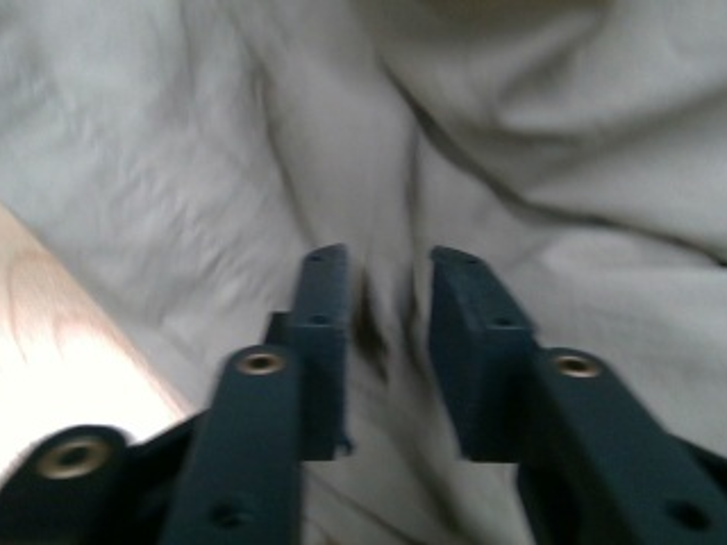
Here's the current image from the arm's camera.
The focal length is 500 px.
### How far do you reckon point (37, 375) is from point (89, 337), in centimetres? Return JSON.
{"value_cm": 1.3}

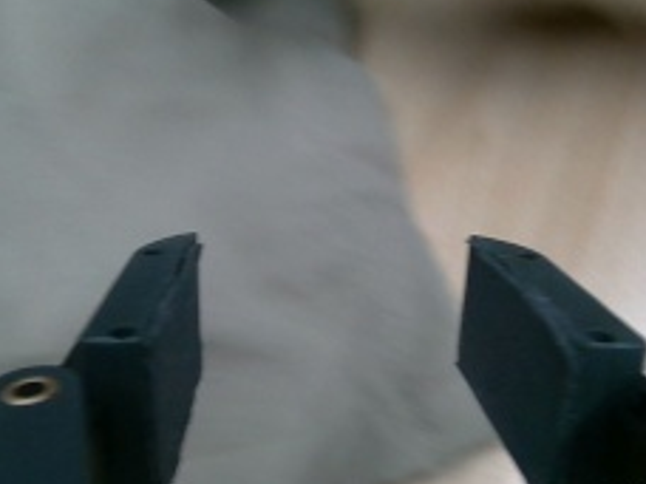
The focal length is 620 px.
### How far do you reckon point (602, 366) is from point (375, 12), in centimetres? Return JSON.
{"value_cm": 22.4}

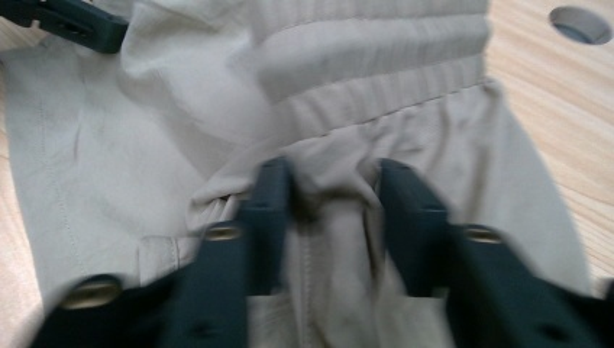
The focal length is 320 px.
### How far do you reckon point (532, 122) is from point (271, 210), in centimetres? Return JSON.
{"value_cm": 21.6}

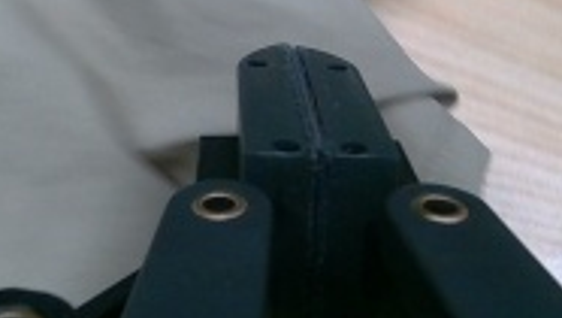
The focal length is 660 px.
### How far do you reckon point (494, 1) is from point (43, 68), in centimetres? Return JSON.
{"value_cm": 12.8}

